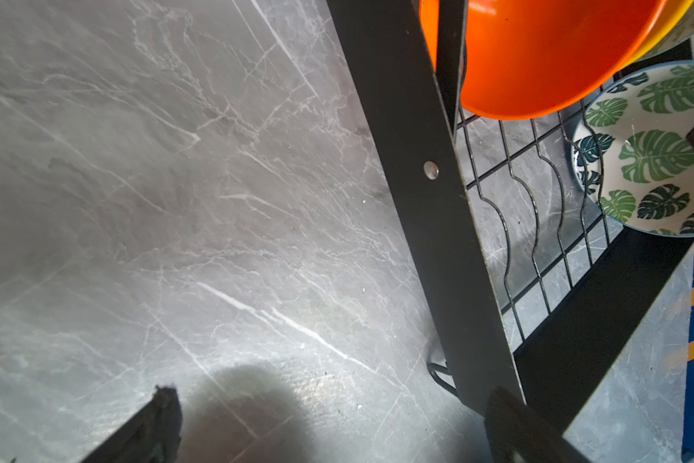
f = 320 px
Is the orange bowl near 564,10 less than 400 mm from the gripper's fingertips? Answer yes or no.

Yes

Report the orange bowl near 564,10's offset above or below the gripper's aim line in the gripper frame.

Up: 109 mm

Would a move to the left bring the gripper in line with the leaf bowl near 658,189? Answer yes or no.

No

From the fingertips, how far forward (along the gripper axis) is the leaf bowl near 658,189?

Roughly 193 mm

